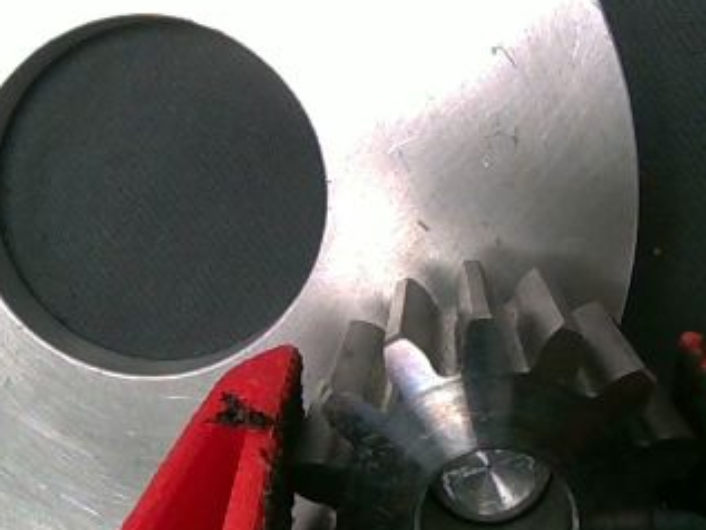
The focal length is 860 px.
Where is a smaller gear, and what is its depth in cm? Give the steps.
Position in the image: (493, 448)
Endpoints: (297, 475), (684, 475)
Apparent size = 684 - 297 = 387 px
Real size ≈ 3.8 cm
Depth = focal length × real size / apparent size = 860 × 3.8 / 387 = 8.4 cm
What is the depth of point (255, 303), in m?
0.127
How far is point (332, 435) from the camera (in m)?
0.087
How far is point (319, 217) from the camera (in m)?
0.125
